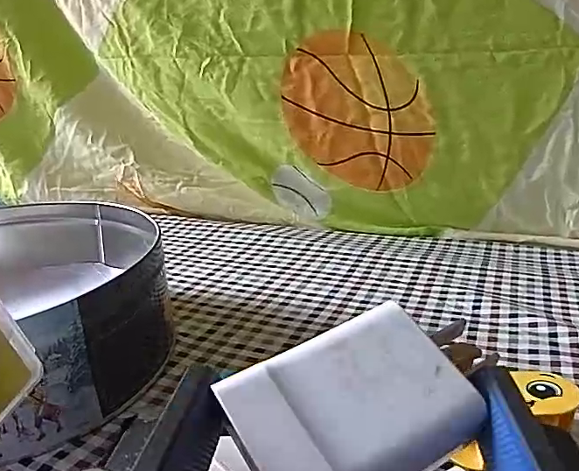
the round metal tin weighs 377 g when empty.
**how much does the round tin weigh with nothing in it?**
377 g

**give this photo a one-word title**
tabletop

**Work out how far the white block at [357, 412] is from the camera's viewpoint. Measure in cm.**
~10.0 centimetres

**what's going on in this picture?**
a gripper holds a white object over a checkered cloth, with a round metal tin on the left, something yellow with a cartoon eye on the right and a green sheet with ball designs behind.

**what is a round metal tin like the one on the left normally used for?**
storing cookies or sweets

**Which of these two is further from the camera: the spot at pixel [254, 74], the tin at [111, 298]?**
the spot at pixel [254, 74]

